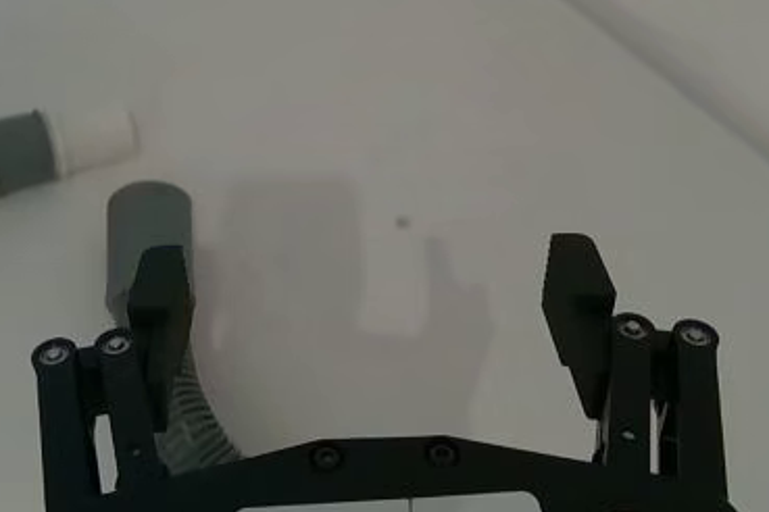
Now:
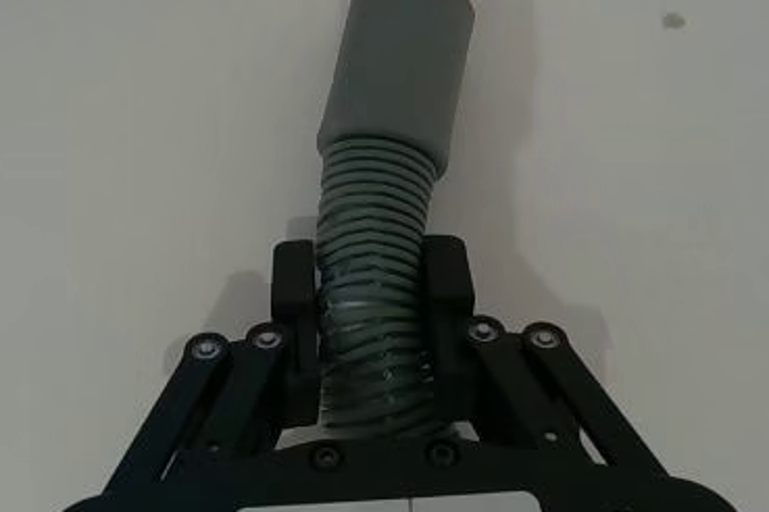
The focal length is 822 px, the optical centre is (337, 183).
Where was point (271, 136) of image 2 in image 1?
hidden
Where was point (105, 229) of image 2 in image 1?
[22, 418]
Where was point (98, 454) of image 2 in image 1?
out of view
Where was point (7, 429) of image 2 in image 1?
out of view
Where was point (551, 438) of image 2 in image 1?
on the gripper
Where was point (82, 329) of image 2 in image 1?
[7, 487]
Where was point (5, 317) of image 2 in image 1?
out of view
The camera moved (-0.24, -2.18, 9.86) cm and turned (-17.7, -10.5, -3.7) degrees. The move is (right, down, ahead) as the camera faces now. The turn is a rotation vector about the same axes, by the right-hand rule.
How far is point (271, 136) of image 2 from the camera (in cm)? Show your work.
Same point in image 1: hidden, so can't triangulate
Depth by eye ≈ 16.1 cm
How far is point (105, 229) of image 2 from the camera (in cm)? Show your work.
Same point in image 1: (22, 418)
Lens distortion: small
Corrected for the turn = (22, 418) rotated by (17.7, 10.5, 3.7) degrees = (188, 138)
Parallax in y = 138 − 229 = -91 px
Pixels from centre = 138 − 183 = -45 px
Depth = (focal length × move down − pixels from centre × move ahead) ÷ parallax = (822 × (-2.18) − (-45) × 9.86) ÷ (-91) = (-1791.96 − (-443.7)) ÷ (-91) = -1348.26 ÷ (-91) = 14.8 cm
